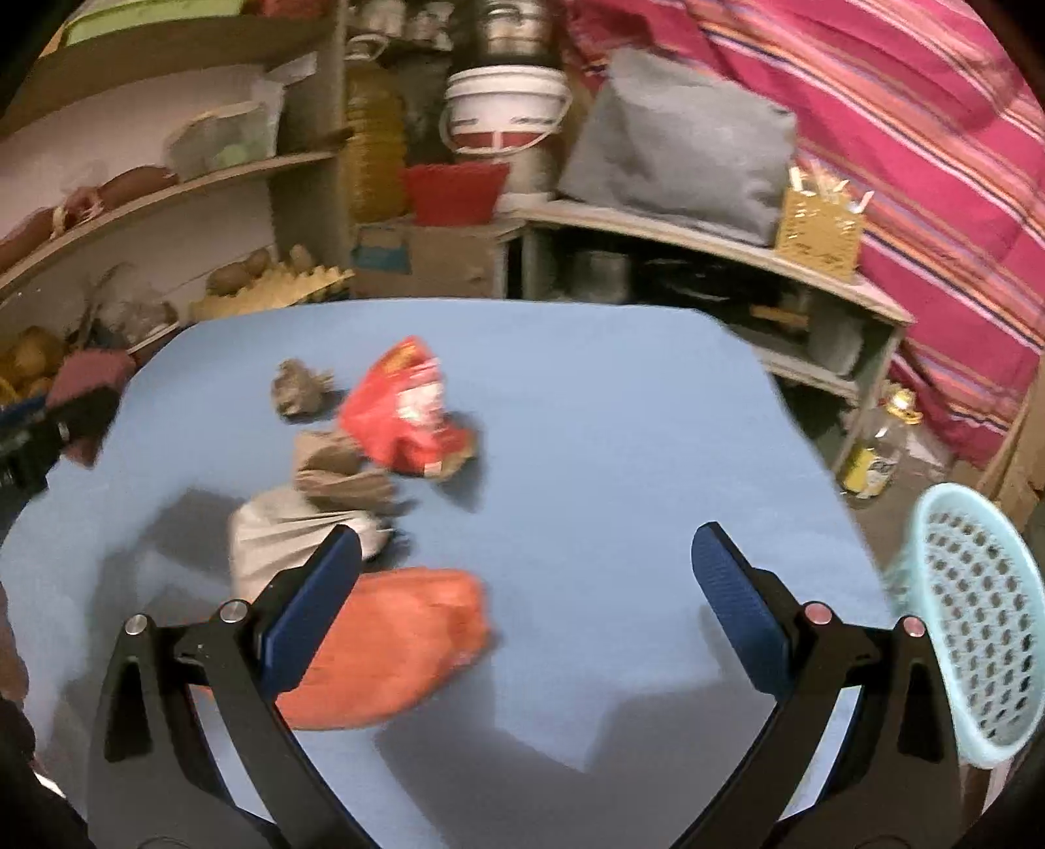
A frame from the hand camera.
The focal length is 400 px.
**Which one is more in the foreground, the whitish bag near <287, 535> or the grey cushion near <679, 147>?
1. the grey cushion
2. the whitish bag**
2

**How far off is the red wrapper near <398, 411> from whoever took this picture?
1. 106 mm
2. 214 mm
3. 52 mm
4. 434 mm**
2

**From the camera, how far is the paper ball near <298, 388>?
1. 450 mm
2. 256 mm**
2

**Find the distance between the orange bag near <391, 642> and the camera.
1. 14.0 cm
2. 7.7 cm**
1

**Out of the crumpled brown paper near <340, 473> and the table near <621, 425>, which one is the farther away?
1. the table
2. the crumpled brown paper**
1

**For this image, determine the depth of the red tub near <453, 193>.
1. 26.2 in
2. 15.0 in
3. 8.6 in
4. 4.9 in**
1

